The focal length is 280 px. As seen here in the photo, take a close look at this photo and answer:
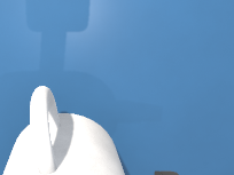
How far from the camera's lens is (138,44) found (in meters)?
0.209

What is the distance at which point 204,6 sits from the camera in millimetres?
210

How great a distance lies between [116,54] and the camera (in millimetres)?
209

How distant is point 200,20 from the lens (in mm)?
213

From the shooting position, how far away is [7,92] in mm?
201

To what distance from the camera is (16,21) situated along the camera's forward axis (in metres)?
0.189
